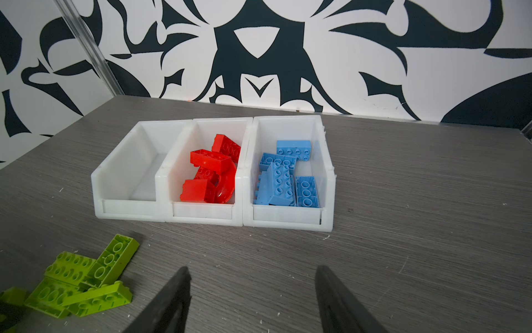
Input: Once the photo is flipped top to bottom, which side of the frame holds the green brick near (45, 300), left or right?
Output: left
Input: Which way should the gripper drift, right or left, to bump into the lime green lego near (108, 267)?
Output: left
